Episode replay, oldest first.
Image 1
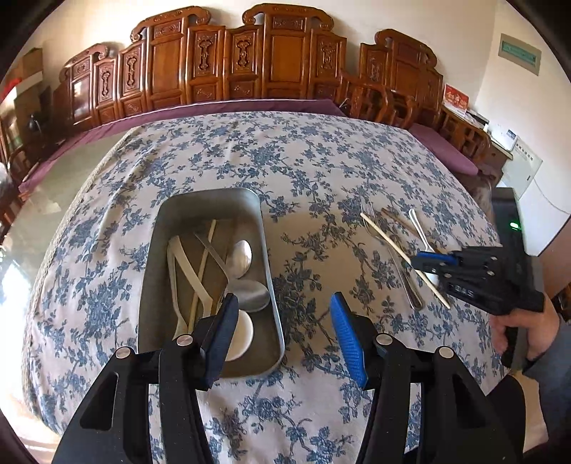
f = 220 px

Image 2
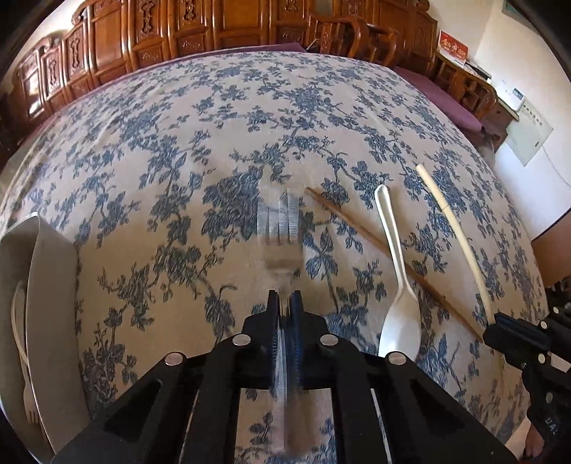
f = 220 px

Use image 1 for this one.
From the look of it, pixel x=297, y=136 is 487 mm from the camera.
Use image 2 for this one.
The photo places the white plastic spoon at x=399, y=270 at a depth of 134 mm.
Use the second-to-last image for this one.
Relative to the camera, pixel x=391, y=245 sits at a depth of 288 mm.
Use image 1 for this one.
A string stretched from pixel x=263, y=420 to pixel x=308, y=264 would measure 185 mm.
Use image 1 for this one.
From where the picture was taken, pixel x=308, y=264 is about 267 mm away.
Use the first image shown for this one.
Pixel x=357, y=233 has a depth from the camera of 306 mm.
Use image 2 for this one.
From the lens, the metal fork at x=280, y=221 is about 157 mm away.
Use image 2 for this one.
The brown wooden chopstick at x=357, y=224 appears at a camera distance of 162 mm.
